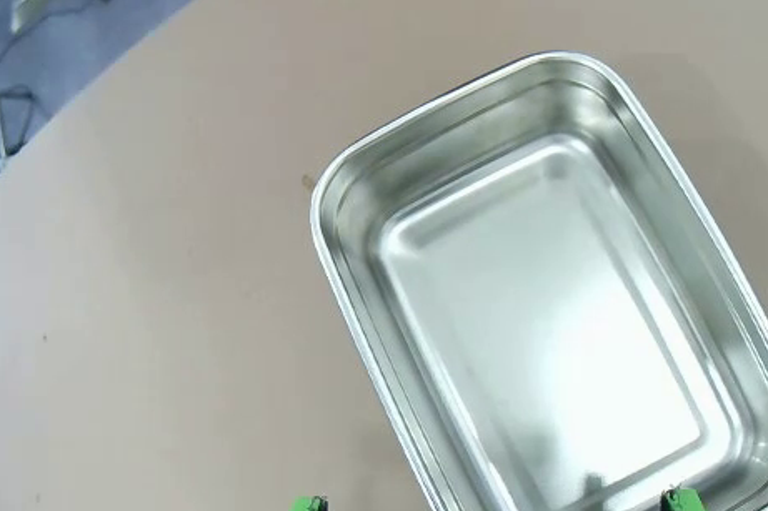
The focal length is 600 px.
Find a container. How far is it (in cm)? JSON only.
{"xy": [572, 355], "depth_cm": 24.4}
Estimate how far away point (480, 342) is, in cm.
25.0
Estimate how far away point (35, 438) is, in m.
0.284
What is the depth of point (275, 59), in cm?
28.5
